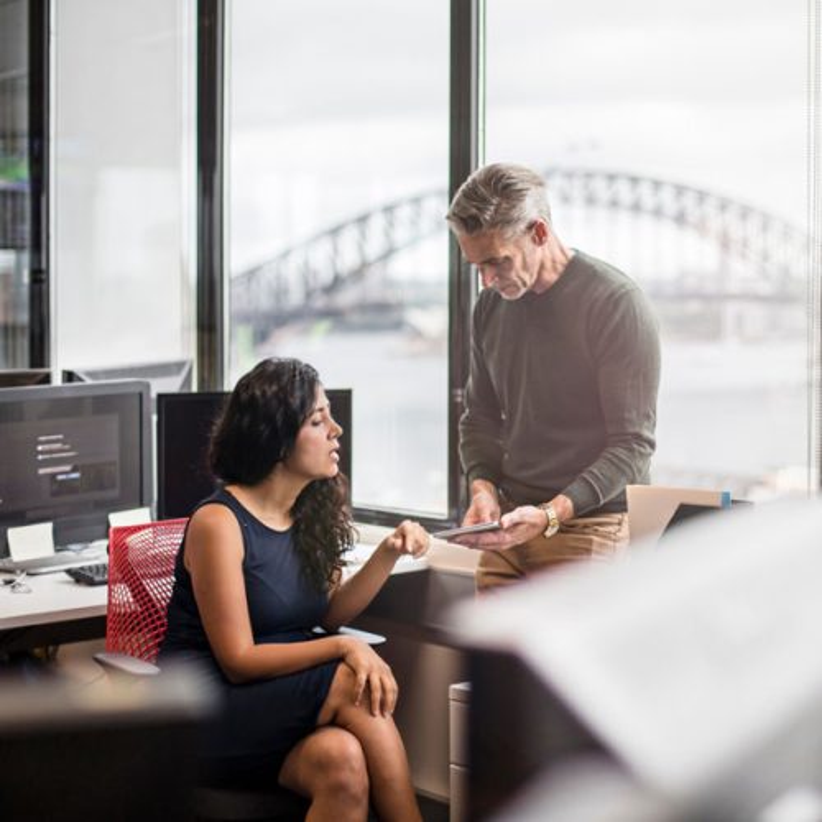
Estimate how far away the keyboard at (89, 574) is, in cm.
327.0
